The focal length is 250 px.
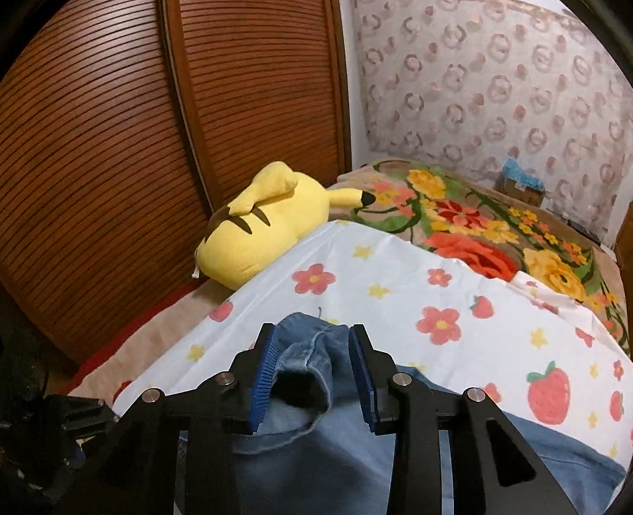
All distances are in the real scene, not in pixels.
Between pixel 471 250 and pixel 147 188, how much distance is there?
104.6 cm

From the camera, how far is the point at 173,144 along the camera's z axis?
0.58 m

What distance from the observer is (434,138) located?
1.55 meters

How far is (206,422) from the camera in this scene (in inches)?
2.25

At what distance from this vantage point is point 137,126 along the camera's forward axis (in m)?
0.47

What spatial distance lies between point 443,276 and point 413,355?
153mm

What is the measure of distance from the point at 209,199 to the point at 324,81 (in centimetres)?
65.2

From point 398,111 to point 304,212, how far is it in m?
1.49

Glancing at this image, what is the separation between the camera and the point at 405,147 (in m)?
1.75

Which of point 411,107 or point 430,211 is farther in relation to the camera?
point 411,107

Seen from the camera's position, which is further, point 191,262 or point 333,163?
point 333,163

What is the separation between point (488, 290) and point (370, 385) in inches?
14.59

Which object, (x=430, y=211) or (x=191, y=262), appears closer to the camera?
(x=191, y=262)

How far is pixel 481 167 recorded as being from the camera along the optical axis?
4.756ft

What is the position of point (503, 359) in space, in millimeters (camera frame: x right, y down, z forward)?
(254, 131, 260)

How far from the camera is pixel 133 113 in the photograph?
446mm

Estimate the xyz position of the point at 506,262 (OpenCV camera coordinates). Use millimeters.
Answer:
(688, 5, 752)

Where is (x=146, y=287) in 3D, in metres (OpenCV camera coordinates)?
(-0.506, 0.084, 0.644)

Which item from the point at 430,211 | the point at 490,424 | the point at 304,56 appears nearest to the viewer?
the point at 490,424

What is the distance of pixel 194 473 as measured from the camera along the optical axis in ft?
0.13

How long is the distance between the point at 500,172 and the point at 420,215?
1016 mm

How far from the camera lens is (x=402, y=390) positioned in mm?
72

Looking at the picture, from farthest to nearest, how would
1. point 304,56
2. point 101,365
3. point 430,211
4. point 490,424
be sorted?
point 430,211
point 304,56
point 101,365
point 490,424
